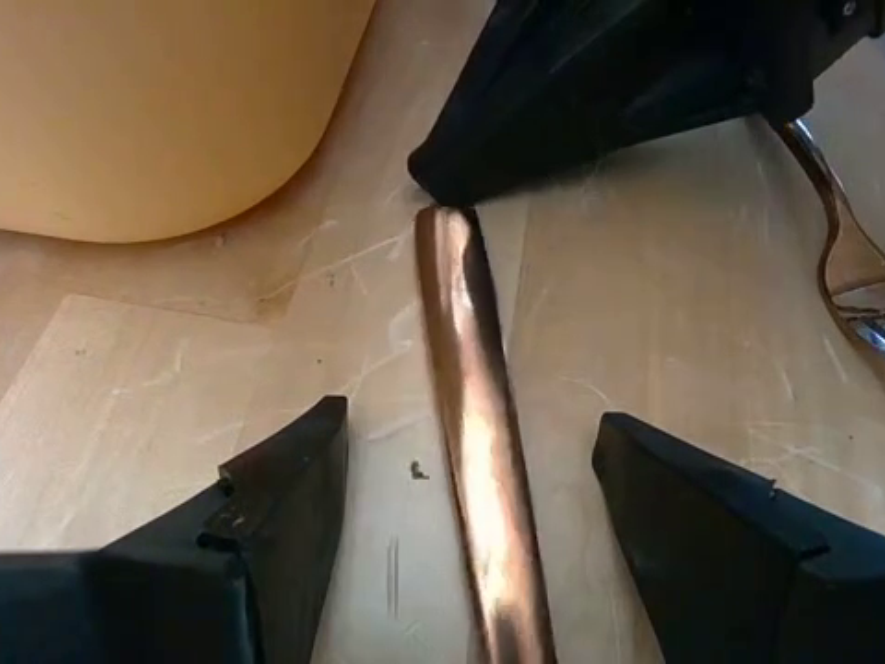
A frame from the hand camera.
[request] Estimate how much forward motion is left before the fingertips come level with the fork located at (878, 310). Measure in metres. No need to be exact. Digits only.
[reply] 0.01
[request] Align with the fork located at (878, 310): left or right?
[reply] right
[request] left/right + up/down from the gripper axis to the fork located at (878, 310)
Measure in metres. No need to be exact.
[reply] 0.07 to the right, 0.02 up
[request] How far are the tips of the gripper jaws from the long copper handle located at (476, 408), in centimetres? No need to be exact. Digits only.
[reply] 2
